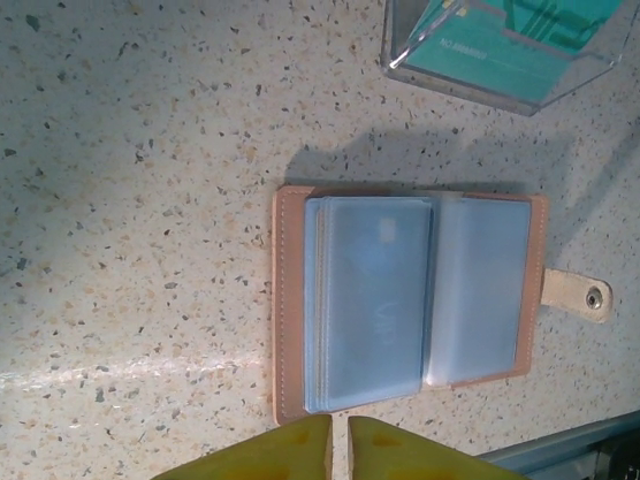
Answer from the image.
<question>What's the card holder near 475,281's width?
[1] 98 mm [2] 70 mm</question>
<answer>[1]</answer>
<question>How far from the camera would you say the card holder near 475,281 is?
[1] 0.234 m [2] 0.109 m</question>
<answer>[1]</answer>
